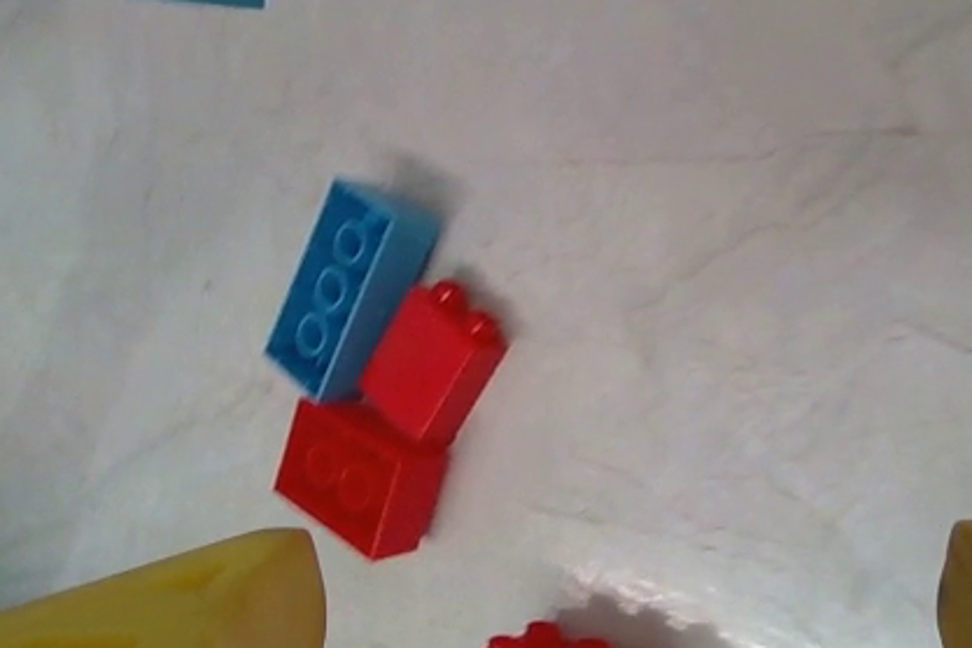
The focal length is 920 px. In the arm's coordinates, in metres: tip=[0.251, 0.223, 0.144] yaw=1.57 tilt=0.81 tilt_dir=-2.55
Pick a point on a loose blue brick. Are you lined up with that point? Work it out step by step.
Loose blue brick: pixel (350, 287)
Spot straight below the gripper: (927, 478)
Offset right in the image ≈ -0.164 m
Offset up in the image ≈ 0.054 m
Image right, in the arm's axes = (cos(yaw), sin(yaw)) = (cos(1.57), sin(1.57)) = (0.001, 1.000)
Image up, in the arm's axes = (-sin(yaw), cos(yaw)) = (-1.000, 0.001)
Move = offset right · image right + offset up · image up = -0.164 · (0.001, 1.000) + 0.054 · (-1.000, 0.001) = (-0.054, -0.164) m
New position = tip + move = (0.251, 0.223) + (-0.054, -0.164) = (0.197, 0.059) m
Distance to move = √((-0.054)² + (-0.164)²) = 0.173 m
Lined up (within 0.02 m)? 0.173 ≥ 0.02, so no
